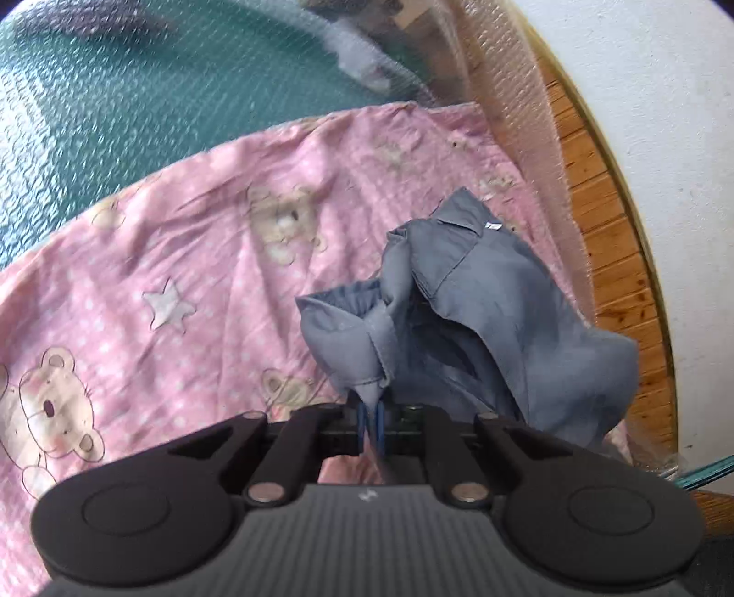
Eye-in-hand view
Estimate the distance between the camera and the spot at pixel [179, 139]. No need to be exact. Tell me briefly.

Maybe 0.18 meters.

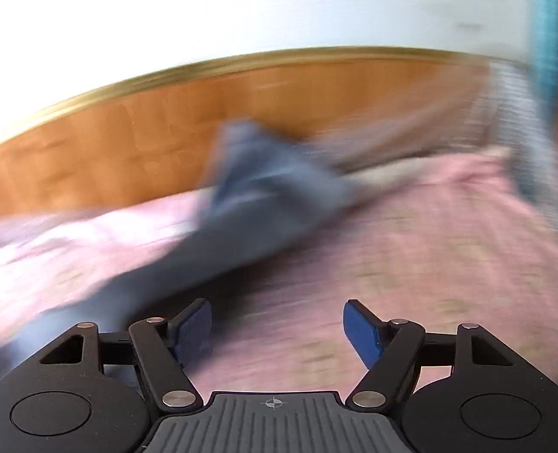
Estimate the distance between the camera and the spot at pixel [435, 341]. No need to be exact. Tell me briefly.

Maybe 0.08 meters.

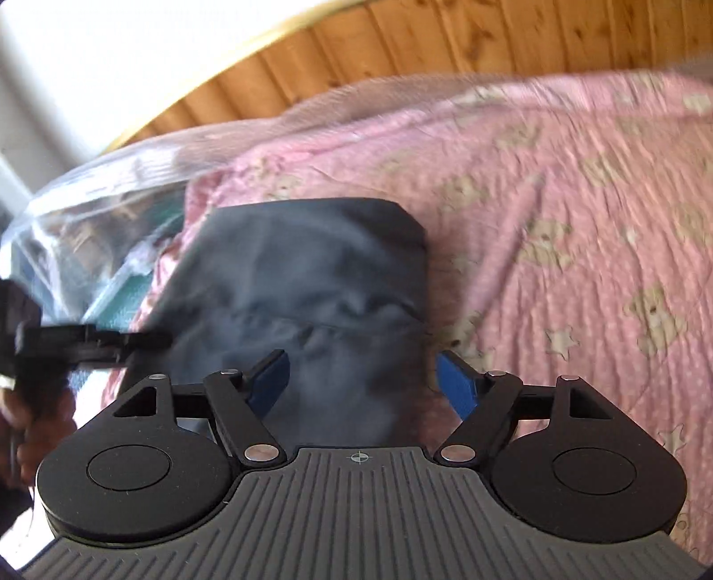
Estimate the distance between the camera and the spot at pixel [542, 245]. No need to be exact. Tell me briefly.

Maybe 0.28 meters.

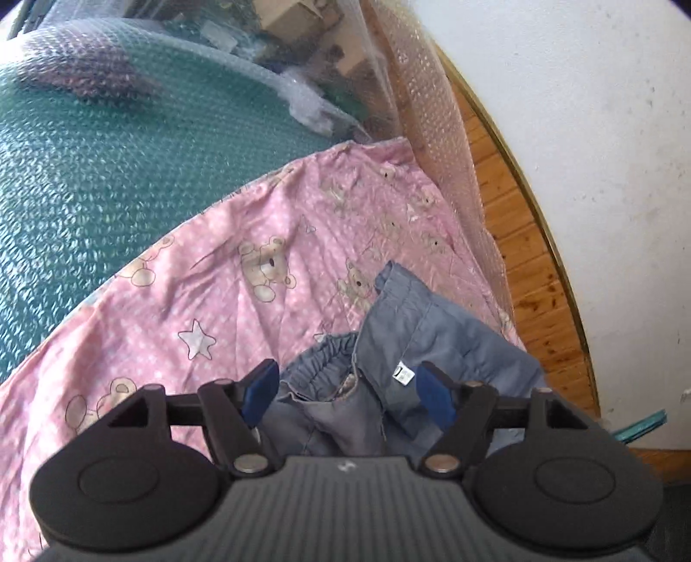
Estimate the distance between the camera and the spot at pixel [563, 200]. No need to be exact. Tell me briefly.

Maybe 0.58 meters.

